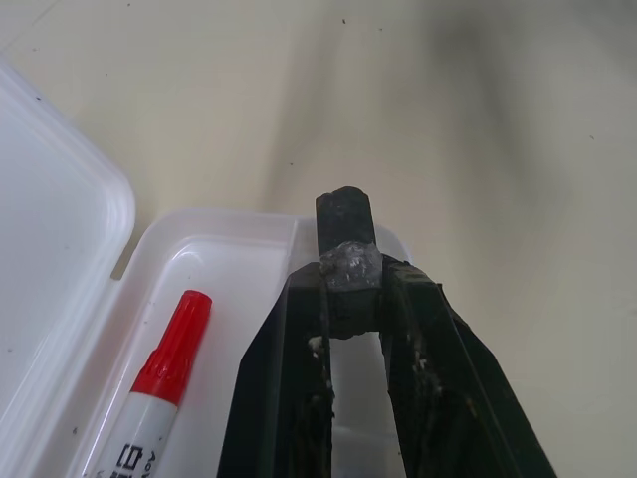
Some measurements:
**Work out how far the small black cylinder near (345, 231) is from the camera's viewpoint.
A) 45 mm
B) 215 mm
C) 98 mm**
C

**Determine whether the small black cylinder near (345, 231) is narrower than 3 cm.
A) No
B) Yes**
B

